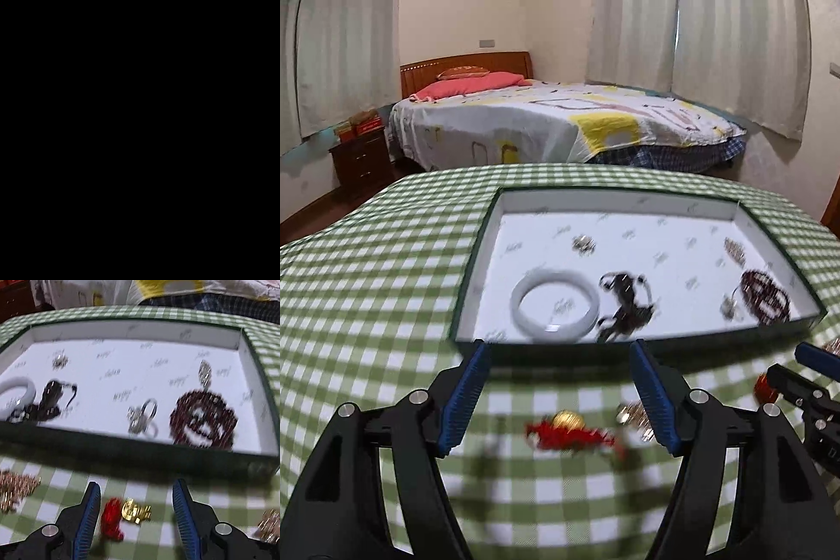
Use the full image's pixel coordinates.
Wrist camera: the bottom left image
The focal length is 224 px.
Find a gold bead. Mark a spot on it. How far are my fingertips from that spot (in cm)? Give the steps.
Where the fingertips would meet: at (138, 493), depth ≈ 12.9 cm
Gold bead: at (124, 514), depth ≈ 13.7 cm
Forward = object depth - fingertip depth = 13.7 - 12.9 = 0.8 cm
Right of the fingertips ≈ -0.9 cm
Down from the fingertips ≈ 1.6 cm
Total distance = √(forward² + right² + down²) = √(0.8² + (-0.9)² + 1.6²) = 2.0 cm
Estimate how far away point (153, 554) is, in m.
0.12
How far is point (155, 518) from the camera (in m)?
0.14
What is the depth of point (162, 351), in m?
0.27
